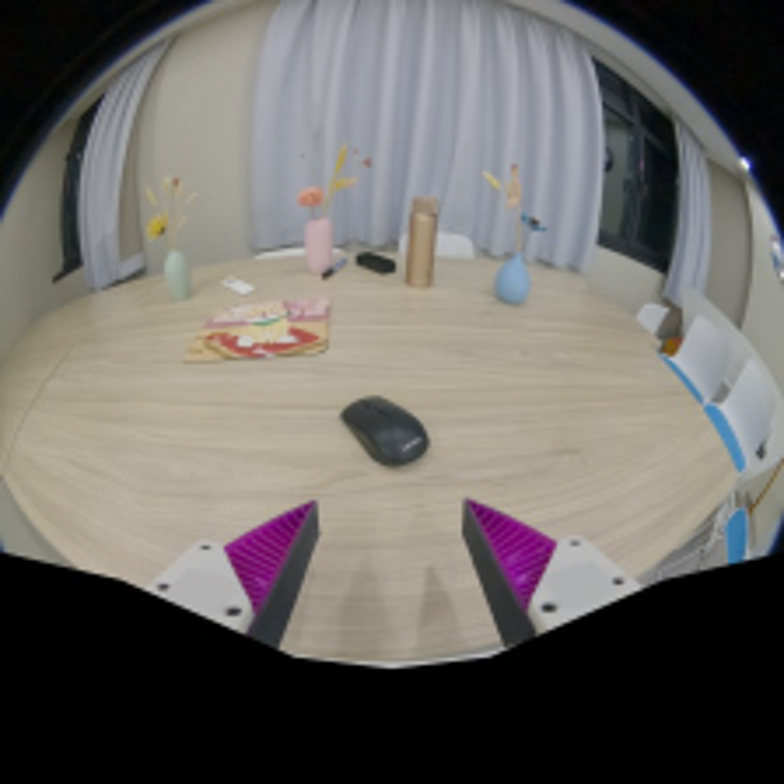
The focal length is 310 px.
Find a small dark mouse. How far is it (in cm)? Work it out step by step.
Position in the image: (386, 432)
Endpoints: (365, 449), (405, 410)
Apparent size = √((405 - 365)² + (449 - 410)²) = 56 px
True size ≈ 5.9 cm
Depth = focal length · true size / apparent size = 310 · 5.9 / 56 = 32.7 cm
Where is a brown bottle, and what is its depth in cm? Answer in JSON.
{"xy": [421, 225], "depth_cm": 59.7}
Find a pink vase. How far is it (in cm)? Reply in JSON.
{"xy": [320, 229], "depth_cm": 65.7}
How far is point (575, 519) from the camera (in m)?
0.259
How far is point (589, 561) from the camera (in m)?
0.077
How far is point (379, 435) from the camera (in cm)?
30.7
